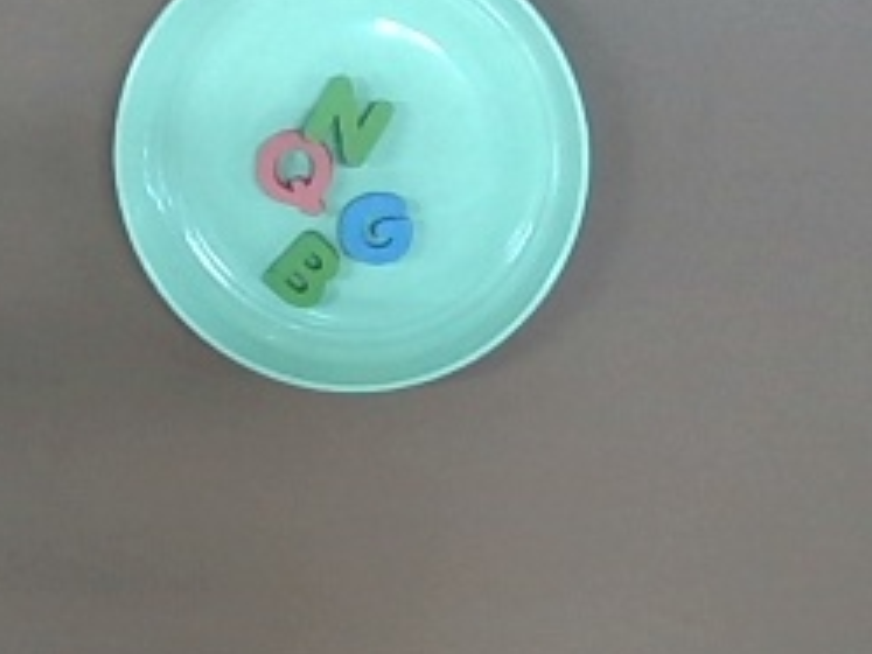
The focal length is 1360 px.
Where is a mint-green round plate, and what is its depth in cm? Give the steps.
Pixel: (379, 8)
Edges: (113, 157), (586, 157)
Span in pixels = 586 - 113 = 473 px
Actual span ≈ 19.7 cm
Distance from the camera = focal length × actual span / span in pixels = 1360 × 19.7 / 473 = 56.6 cm
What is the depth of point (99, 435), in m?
0.62
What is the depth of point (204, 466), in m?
0.62
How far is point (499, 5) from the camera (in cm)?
56.1
